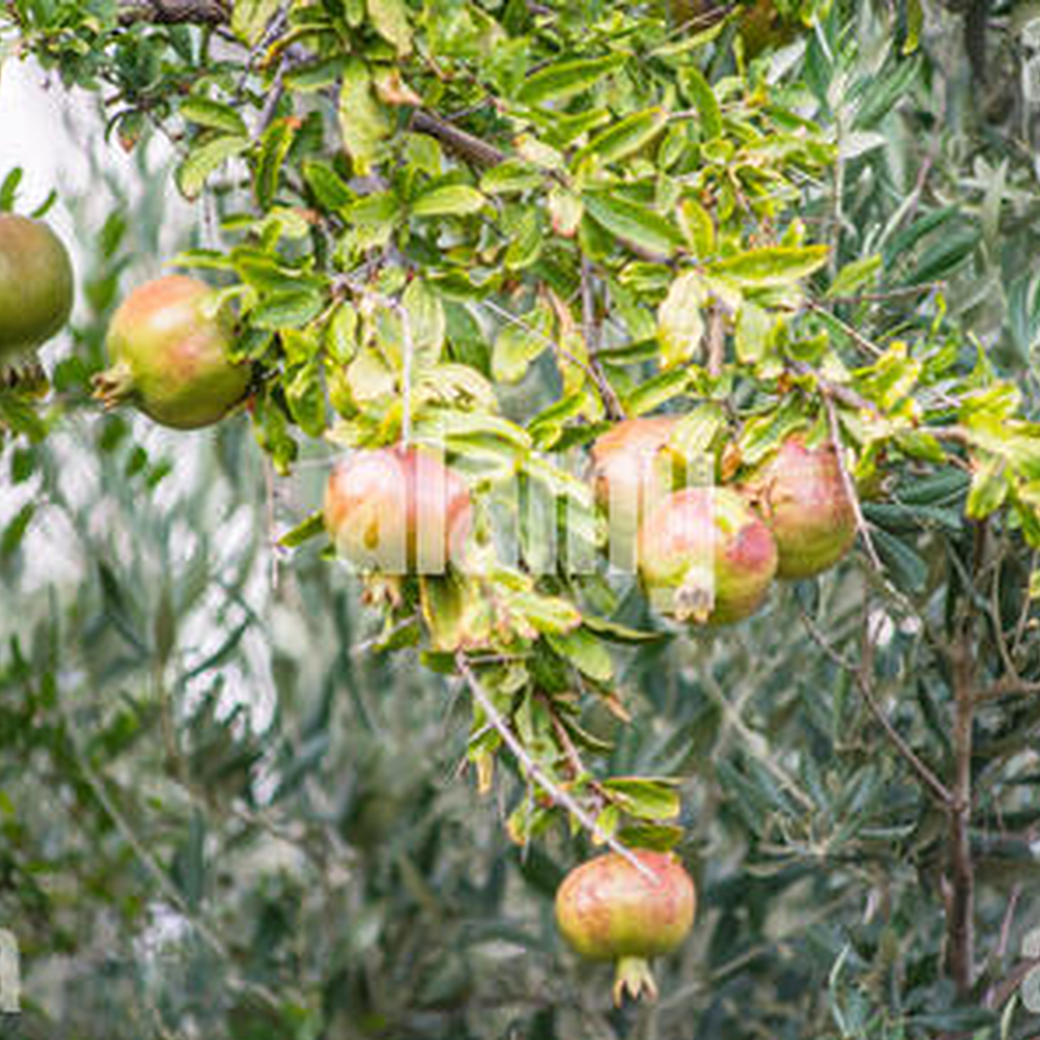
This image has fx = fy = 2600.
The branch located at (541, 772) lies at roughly 117.5 cm from the camera.
